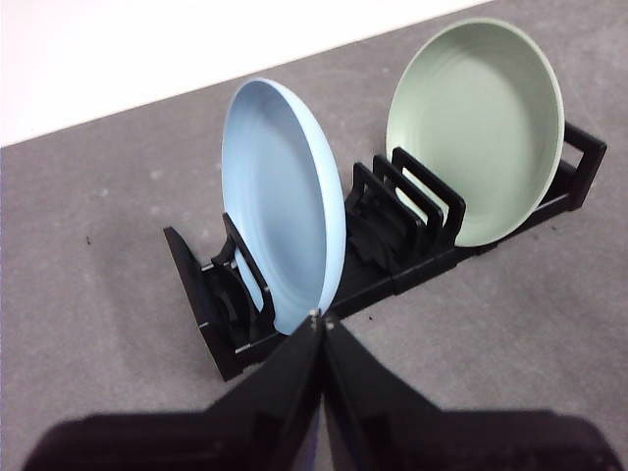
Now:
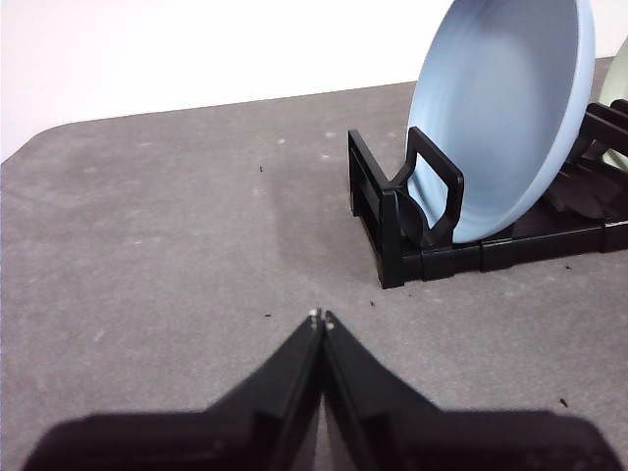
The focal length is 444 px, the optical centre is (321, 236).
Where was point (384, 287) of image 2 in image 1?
[225, 379]
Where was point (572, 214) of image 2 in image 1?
[371, 262]
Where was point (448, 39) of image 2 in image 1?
[239, 124]
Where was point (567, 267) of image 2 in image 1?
[370, 318]
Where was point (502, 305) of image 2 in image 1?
hidden
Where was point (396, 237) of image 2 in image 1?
[224, 346]
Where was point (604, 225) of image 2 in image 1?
[392, 277]
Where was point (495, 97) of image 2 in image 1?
[287, 191]
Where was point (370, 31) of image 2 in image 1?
[175, 34]
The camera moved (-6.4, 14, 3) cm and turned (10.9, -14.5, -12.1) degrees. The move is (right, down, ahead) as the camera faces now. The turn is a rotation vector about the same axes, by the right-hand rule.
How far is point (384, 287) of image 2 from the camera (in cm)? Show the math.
In image 1: (225, 379)
Lens distortion: small
With the camera's turn undone = (225, 379) rotated by (-10.9, 14.5, 12.1) degrees = (297, 460)
Parallax in y = 460 - 287 = 173 px
Pixels from centre = 460 - 236 = 224 px
Depth = (focal length * move down - pixels from centre * move ahead) / parallax = (444 * 14 - 224 * 3) / 173 = (6216 - 672) / 173 = 5544 / 173 = 32.0 cm
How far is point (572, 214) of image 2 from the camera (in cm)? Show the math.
In image 1: (371, 262)
Lens distortion: small
With the camera's turn undone = (371, 262) rotated by (-10.9, 14.5, 12.1) degrees = (477, 377)
Parallax in y = 377 - 214 = 163 px
Pixels from centre = 377 - 236 = 141 px
Depth = (focal length * move down - pixels from centre * move ahead) / parallax = (444 * 14 - 141 * 3) / 163 = (6216 - 423) / 163 = 5793 / 163 = 35.5 cm
